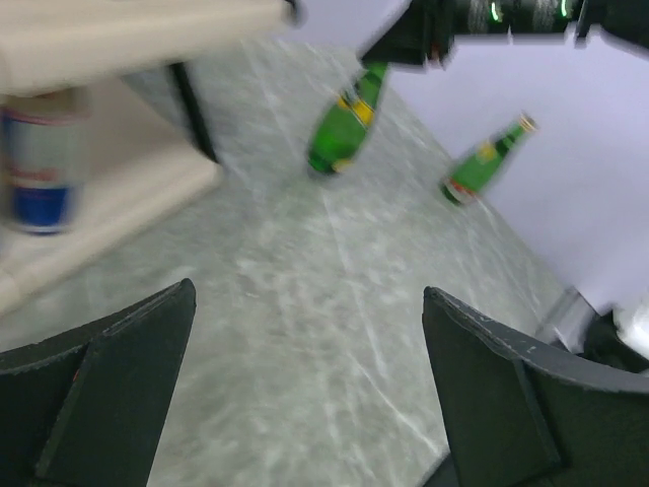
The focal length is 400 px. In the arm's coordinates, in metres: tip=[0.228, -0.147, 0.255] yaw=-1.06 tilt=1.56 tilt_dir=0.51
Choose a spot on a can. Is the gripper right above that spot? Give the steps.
Can: at (44, 126)
Where the gripper would land: (176, 436)
Gap right in the image ~ -0.145 m
Gap up in the image ~ 0.134 m
Image right, in the arm's axes = (cos(yaw), sin(yaw)) = (cos(-1.06), sin(-1.06)) = (0.489, -0.872)
Image up, in the arm's axes = (-sin(yaw), cos(yaw)) = (0.872, 0.489)
Move = gap right * image right + gap up * image up = -0.145 * (0.489, -0.872) + 0.134 * (0.872, 0.489) = (0.046, 0.192) m
New position = tip + move = (0.228, -0.147) + (0.046, 0.192) = (0.274, 0.045) m
Length of the move = sqrt(0.046**2 + 0.192**2) = 0.197 m
Lined up (within 0.02 m)? 0.197 >= 0.02, so no
